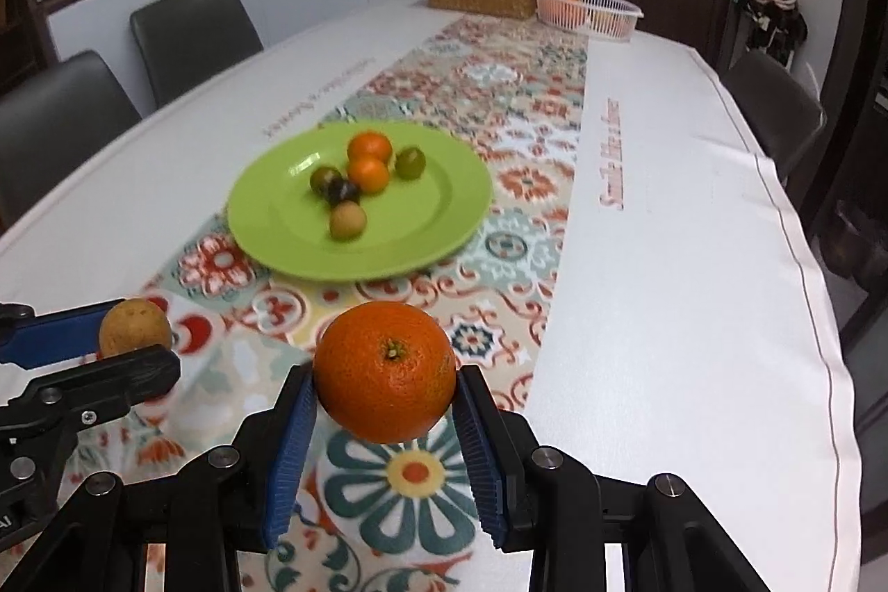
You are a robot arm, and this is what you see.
What's the bigger orange seen at (383, 364)'s width? Measure in cm. Just the number.
4.0
Which one is deeper in the image, the white basket or the green plate?
white basket
What depth does the camera see the tan round fruit seen at (136, 323) at? Measure in cm. Just the number.
12.9
